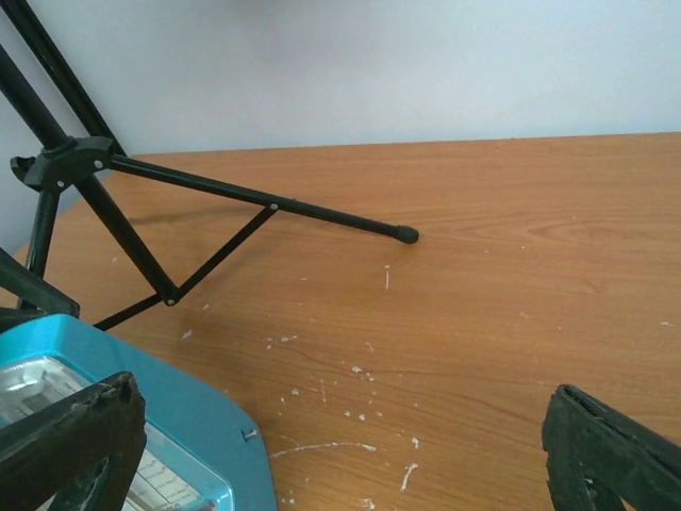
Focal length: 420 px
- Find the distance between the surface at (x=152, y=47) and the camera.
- It's 26.2 in away.
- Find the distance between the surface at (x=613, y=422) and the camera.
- It's 2.9 in away.
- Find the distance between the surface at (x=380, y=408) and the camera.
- It's 13.0 in away.
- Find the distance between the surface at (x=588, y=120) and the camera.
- It's 20.5 in away.
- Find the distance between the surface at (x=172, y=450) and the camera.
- It's 8.3 in away.
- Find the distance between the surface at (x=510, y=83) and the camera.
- It's 20.5 in away.
